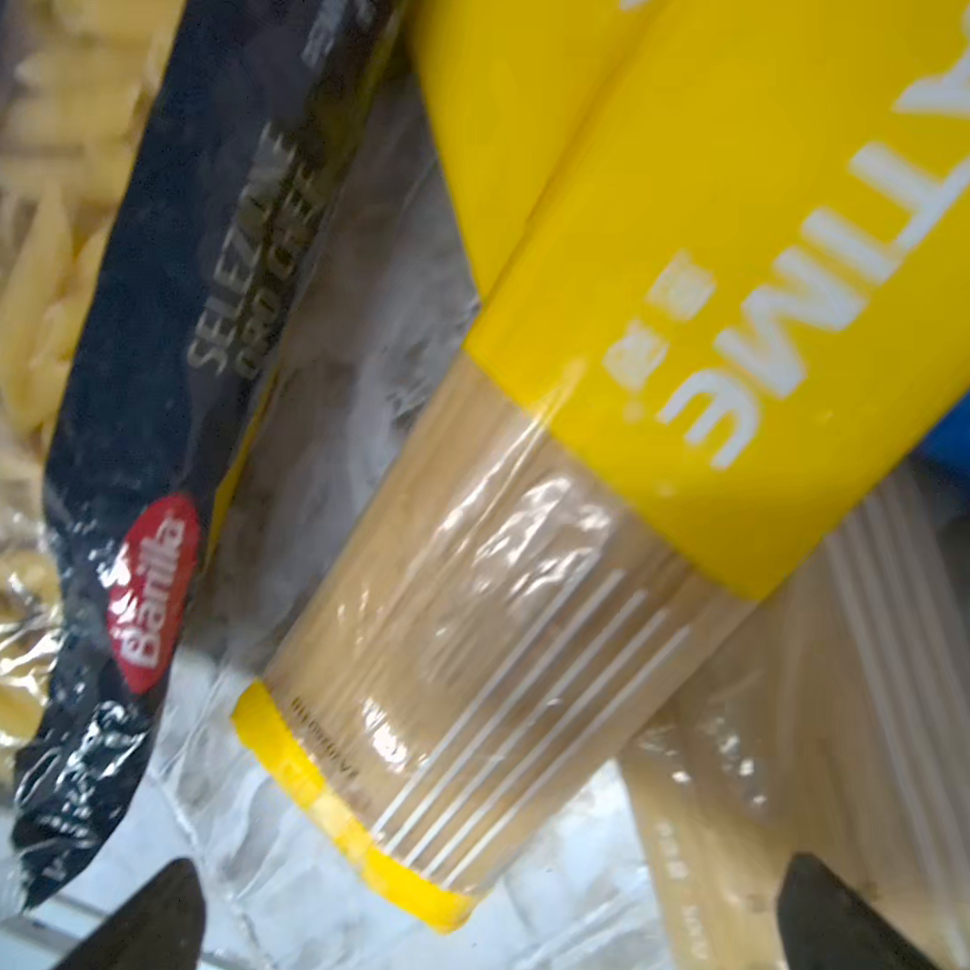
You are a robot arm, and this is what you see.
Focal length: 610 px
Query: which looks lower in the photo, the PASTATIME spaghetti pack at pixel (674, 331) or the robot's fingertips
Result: The robot's fingertips.
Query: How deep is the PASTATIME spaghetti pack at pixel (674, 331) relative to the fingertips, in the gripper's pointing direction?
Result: 2.0 inches.
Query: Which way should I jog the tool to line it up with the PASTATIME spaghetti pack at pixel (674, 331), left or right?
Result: right
